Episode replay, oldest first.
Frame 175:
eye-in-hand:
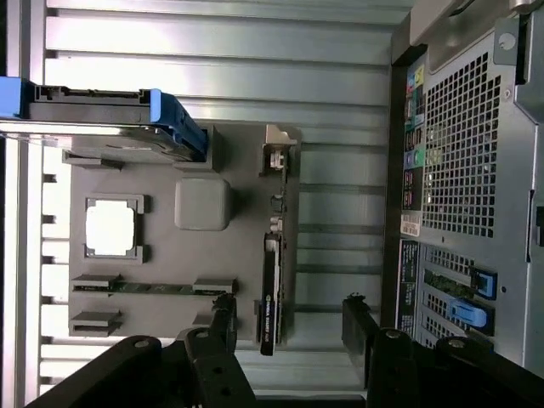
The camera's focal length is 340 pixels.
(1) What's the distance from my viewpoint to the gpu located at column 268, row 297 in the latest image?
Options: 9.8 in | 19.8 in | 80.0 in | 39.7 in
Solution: 9.8 in
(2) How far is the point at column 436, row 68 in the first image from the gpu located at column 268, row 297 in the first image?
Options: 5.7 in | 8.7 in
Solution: 8.7 in
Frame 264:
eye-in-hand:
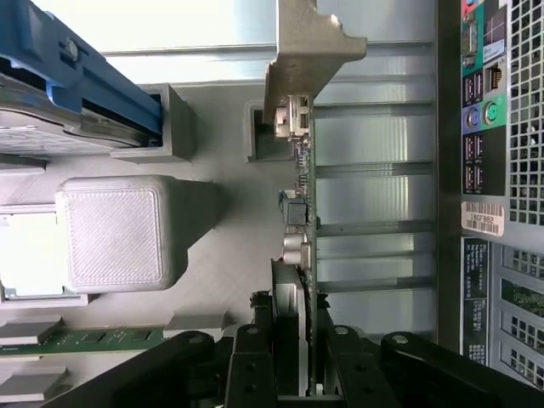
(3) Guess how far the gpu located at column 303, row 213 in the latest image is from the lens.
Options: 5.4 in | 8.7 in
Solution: 5.4 in
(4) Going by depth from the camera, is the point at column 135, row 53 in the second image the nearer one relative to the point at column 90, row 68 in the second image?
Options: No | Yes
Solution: No
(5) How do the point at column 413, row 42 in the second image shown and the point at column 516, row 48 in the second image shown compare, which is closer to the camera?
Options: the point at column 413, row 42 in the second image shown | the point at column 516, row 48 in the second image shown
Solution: the point at column 516, row 48 in the second image shown
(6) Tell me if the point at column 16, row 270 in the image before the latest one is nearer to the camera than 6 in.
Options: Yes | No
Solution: No
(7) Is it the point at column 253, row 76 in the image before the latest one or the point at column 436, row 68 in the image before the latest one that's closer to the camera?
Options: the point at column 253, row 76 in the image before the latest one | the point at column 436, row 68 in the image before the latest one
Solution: the point at column 436, row 68 in the image before the latest one
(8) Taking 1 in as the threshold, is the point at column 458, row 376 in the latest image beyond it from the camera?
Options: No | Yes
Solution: Yes
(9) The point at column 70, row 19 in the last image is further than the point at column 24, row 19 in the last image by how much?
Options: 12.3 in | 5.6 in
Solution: 5.6 in
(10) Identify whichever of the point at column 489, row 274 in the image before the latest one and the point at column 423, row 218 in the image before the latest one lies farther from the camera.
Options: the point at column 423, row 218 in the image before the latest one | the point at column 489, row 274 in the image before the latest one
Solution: the point at column 423, row 218 in the image before the latest one
